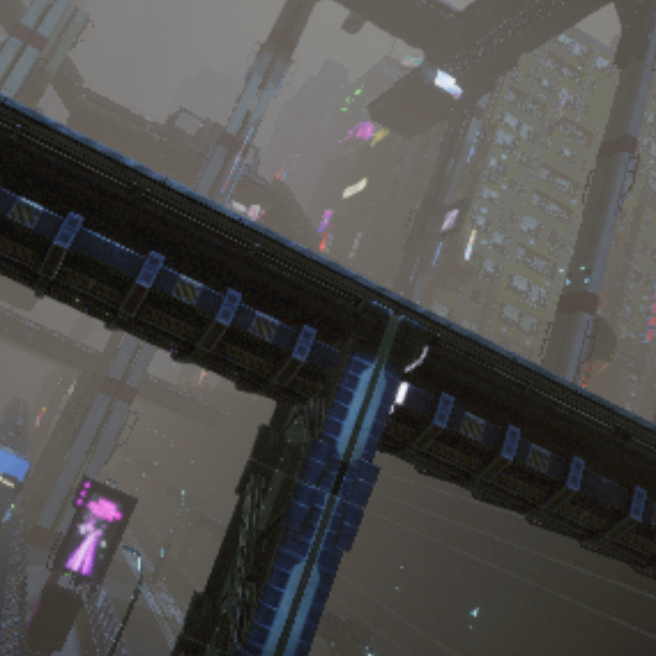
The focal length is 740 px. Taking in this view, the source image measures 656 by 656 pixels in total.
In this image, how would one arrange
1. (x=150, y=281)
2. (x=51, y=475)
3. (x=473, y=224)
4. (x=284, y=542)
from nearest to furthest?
(x=150, y=281), (x=284, y=542), (x=51, y=475), (x=473, y=224)

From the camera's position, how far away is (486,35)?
161ft

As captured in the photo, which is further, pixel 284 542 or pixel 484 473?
pixel 484 473

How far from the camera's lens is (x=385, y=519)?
36893 mm

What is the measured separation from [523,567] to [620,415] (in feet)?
50.4

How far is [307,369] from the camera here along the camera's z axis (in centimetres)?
1221

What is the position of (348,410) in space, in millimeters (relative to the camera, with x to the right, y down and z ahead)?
(285, 1165, 12159)

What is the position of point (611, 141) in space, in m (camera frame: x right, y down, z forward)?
(15.18, -10.30, 39.67)

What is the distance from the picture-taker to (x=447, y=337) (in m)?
13.0

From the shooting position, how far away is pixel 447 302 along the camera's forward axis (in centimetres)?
6852

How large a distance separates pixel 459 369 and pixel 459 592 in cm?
1999

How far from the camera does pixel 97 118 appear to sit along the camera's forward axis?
59039 millimetres

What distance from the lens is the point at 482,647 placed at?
92.9 feet

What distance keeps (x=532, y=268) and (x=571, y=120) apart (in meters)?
16.3

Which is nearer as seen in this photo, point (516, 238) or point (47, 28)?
point (47, 28)

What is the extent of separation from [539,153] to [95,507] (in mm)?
58430

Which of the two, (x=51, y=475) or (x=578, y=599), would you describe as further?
(x=51, y=475)

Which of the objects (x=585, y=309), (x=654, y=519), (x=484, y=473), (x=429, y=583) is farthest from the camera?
(x=585, y=309)

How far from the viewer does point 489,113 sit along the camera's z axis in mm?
71570

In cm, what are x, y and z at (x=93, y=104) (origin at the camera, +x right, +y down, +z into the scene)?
(-1965, -1872, 5785)

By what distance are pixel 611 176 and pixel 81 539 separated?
98.9 ft

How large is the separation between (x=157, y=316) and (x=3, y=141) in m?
3.48

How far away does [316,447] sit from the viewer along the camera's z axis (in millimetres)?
11937
